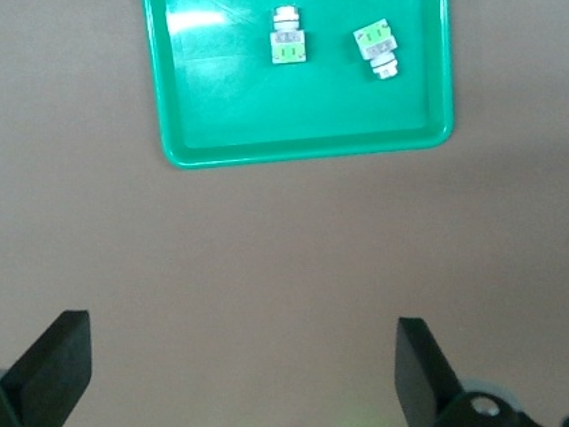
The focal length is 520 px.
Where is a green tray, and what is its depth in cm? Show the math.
Pixel: (235, 108)
Endpoints: (152, 59), (448, 29)
Apparent size = √((448 − 152)² + (59 − 29)²) = 298 px
Physical size ≈ 33.5 cm
Distance from the camera = focal length × physical size / apparent size = 520 × 33.5 / 298 = 58.5 cm
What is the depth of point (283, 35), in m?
0.578
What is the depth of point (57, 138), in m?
0.638
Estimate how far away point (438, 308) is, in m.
0.664
